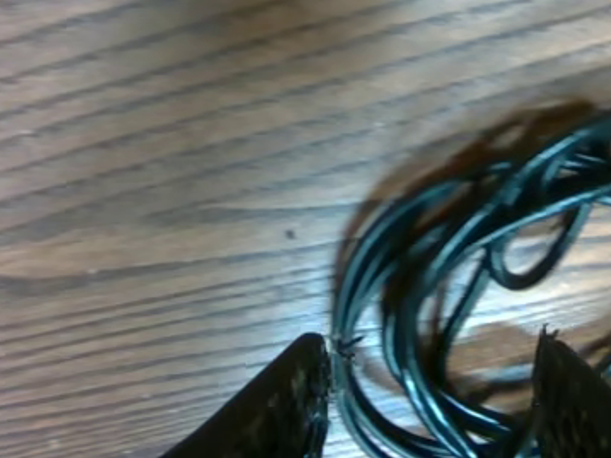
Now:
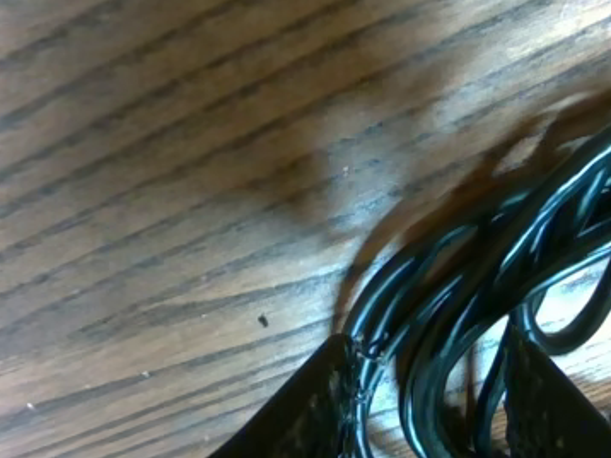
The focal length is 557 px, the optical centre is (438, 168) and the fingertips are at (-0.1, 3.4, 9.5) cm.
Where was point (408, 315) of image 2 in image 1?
[405, 247]
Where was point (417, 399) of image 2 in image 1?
[399, 321]
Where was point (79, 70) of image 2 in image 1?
[204, 16]
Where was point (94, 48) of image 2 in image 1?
[220, 2]
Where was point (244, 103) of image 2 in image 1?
[316, 60]
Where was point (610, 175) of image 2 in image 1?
[572, 156]
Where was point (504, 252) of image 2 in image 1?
[488, 199]
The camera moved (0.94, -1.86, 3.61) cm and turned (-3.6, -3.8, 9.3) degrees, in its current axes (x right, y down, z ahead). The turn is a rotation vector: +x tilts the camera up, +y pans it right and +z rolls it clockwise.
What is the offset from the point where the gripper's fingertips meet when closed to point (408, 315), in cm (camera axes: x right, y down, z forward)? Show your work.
Match in image 1: (405, 247)
Lens distortion: small
Without the rotation = (405, 247) rotated by (3.6, 3.8, -9.3) degrees = (452, 213)
Disparity in y = 213 − 315 = -102 px
Pixels from centre = 213 − 168 = 45 px
Depth = (focal length × move down − pixels from centre × move ahead) / disparity = (557 × (-1.86) − 45 × 3.61) / (-102) = (-1036.02 − 162.45) / (-102) = -1198.47 / (-102) = 11.7 cm
Right of the camera = (x − centre x) × depth / focal length = (408 − 438) × 11.7 / 557 = -0.6 cm
Down from the camera = (y − centre y) × depth / focal length = (315 − 168) × 11.7 / 557 = 3.1 cm
From the fingertips = (right, down, depth) − fingertips = (-0.6, 3.1, 11.7) − (-0.1, 3.4, 9.5) = (-0.5, -0.3, 2.2) cm
If I closed now, would that point be between the fingertips? no
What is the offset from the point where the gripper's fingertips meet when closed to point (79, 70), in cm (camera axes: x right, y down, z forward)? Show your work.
Match in image 1: (204, 16)
Lens distortion: small
Without the rotation = (204, 16) rotated by (3.6, 3.8, -9.3) degrees = (219, 19)
Disparity in x = 219 − 79 = 140 px
Pixels from centre = 219 − 438 = -219 px
Depth = (focal length × move right − pixels from centre × move ahead) / disparity = (557 × 0.94 − (-219) × 3.61) / 140 = (523.58 − (-790.59)) / 140 = 1314.17 / 140 = 9.4 cm
Right of the camera = (x − centre x) × depth / focal length = (79 − 438) × 9.4 / 557 = -6.1 cm
Down from the camera = (y − centre y) × depth / focal length = (70 − 168) × 9.4 / 557 = -1.7 cm
From the fingertips = (right, down, depth) − fingertips = (-6.1, -1.7, 9.4) − (-0.1, 3.4, 9.5) = (-6.0, -5.1, -0.1) cm
If I closed now, would that point be between the fingertips? no
